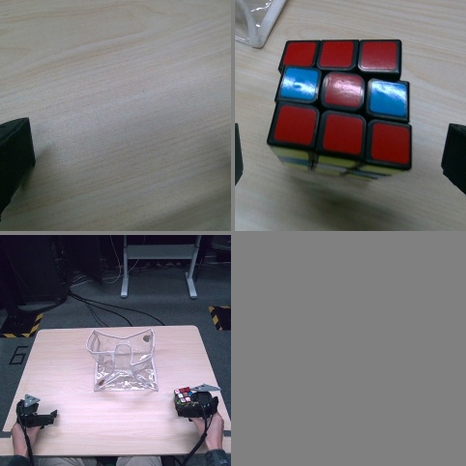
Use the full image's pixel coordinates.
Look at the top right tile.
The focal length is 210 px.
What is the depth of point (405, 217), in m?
0.123
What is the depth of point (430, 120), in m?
0.146
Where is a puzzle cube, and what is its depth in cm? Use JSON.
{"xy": [341, 103], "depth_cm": 8.7}
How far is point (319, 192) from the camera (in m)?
0.130
